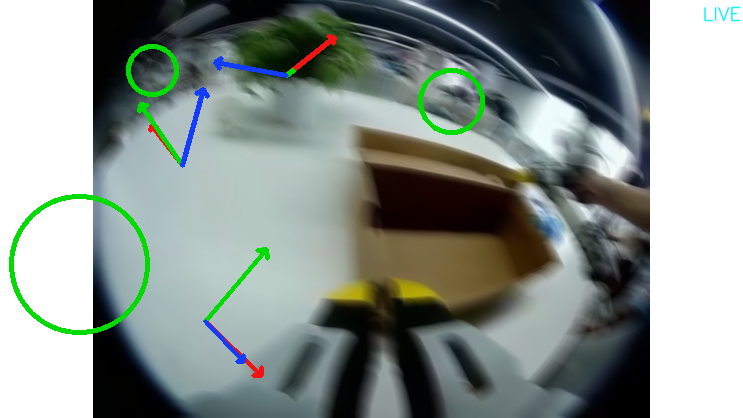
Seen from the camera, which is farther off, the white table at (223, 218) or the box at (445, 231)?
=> Farther: the box
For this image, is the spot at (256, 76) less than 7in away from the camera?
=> no
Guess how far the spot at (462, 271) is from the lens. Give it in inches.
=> About 8.8in.
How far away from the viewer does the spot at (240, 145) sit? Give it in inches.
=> About 11.9in from the camera.
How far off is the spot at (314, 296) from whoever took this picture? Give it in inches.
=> Roughly 6.5in from the viewpoint.
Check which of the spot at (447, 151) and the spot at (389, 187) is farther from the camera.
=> The spot at (447, 151) is deeper.
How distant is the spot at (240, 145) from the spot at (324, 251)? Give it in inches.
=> It comes to 12.3in.
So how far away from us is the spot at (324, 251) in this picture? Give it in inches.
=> The depth is 8.1in.
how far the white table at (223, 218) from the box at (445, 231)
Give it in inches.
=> 12.9in or so.
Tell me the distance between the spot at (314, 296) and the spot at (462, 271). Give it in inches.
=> 7.5in or so.
